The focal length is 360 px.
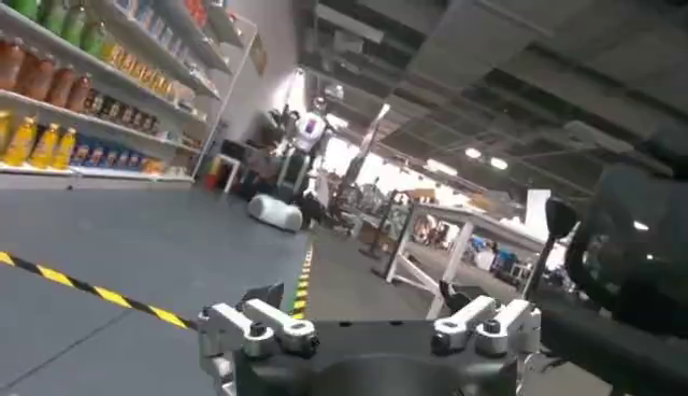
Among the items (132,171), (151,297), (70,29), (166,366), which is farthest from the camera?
(132,171)

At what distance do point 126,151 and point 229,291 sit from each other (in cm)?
191.0

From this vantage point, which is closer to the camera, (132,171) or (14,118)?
(14,118)

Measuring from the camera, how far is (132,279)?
1365 mm

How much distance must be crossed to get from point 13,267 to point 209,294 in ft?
2.098

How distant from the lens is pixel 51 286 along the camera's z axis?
1083mm

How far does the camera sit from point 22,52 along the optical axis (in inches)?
63.79

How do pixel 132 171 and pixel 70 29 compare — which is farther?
pixel 132 171

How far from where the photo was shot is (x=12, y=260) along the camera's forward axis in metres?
1.145

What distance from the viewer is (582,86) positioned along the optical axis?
4435 mm

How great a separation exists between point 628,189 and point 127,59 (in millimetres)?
2746

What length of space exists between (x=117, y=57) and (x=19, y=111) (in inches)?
25.61

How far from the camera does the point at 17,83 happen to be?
1.696 metres

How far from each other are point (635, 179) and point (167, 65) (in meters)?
3.322

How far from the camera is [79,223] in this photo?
1.738 meters

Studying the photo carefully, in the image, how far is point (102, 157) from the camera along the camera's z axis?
8.424 feet

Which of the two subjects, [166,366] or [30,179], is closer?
[166,366]

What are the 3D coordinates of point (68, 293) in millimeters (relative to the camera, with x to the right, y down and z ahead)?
(-858, 269, 1077)

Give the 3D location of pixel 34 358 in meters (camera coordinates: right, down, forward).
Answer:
(-0.687, 0.336, 0.774)

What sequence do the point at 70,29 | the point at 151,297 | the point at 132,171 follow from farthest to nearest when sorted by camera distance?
the point at 132,171 → the point at 70,29 → the point at 151,297

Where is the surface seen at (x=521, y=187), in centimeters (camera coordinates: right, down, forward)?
(364.4, -36.0, 744.5)

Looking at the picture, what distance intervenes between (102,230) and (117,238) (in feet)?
0.323

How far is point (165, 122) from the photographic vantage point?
354.1cm
